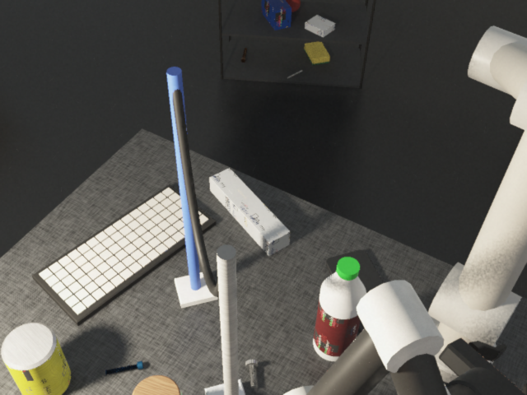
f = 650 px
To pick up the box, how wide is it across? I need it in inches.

From the image, the width of the box is estimated at 2.1 inches.

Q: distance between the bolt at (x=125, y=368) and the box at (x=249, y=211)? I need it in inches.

distance from the bolt at (x=125, y=368) to the box at (x=249, y=211) is roughly 13.6 inches

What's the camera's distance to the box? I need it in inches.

The range from the camera to the box is 45.7 inches.

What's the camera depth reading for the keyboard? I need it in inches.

The estimated depth of the keyboard from the camera is 43.9 inches.

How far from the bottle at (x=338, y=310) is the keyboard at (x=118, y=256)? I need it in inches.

Measured point to point, the keyboard at (x=118, y=256) and the bottle at (x=338, y=310) are 16.4 inches apart.

